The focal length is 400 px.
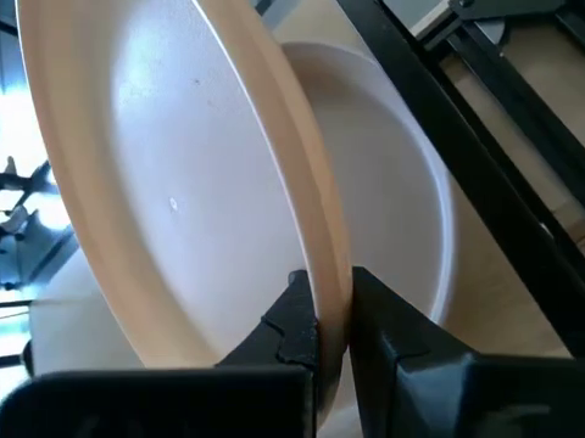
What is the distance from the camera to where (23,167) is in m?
3.283

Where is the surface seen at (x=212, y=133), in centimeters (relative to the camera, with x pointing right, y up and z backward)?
(-2.8, 3.0, -13.9)

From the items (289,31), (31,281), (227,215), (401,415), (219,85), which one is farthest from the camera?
(31,281)

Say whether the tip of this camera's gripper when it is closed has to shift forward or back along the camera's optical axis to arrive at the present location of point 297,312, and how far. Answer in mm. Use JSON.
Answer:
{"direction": "back", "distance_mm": 31}

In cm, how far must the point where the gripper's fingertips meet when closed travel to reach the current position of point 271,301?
3.7

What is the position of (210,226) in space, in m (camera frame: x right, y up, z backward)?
(-0.033, -0.003, -0.159)

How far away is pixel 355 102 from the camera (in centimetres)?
17.2

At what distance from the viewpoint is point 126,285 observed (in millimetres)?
199

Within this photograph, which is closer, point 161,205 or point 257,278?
point 257,278

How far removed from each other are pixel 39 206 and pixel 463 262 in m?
3.532

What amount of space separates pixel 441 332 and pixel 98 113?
18.1 cm

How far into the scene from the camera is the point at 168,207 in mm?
179

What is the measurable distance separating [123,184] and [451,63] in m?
0.252

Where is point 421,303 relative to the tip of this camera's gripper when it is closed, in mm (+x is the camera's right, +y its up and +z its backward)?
(38, -13, -39)

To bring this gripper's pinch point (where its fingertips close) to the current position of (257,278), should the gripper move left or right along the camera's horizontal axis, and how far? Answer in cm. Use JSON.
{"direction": "left", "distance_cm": 2.3}

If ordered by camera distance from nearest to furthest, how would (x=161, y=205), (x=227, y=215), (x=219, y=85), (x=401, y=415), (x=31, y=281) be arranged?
(x=401, y=415), (x=219, y=85), (x=227, y=215), (x=161, y=205), (x=31, y=281)

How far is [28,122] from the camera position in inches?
132.74

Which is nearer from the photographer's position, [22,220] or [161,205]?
[161,205]

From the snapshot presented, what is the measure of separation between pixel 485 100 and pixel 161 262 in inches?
9.67

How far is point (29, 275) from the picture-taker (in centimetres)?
297.1

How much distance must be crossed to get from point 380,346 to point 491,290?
3.31 inches

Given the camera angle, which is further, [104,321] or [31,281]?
[31,281]

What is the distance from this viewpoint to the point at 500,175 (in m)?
0.114

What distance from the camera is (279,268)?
0.132 m

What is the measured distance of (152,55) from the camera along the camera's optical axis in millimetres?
148

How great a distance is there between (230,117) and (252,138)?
12 millimetres

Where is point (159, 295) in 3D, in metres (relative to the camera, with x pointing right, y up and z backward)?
(-0.065, -0.037, -0.193)
